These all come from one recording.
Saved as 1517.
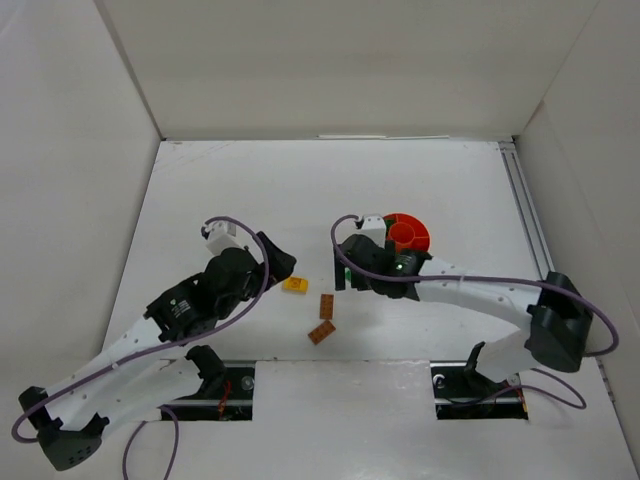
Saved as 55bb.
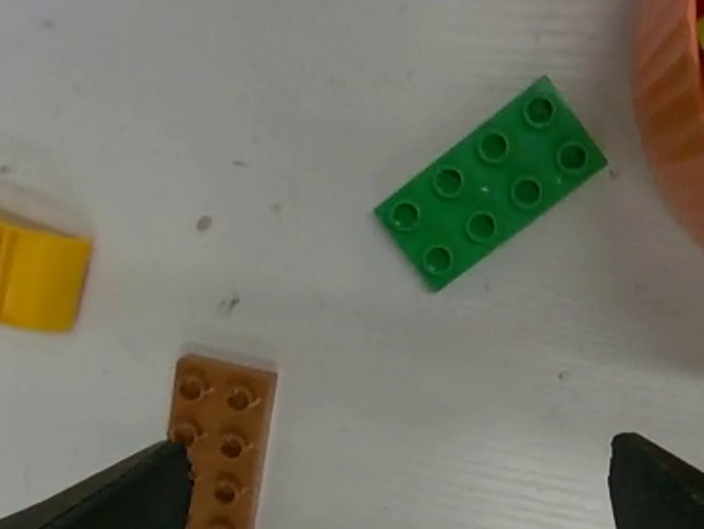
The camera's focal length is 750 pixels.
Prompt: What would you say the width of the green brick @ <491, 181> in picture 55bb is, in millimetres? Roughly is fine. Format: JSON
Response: {"result_mm": 32}

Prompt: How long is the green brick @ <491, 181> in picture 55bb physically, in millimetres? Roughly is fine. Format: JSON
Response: {"result_mm": 64}

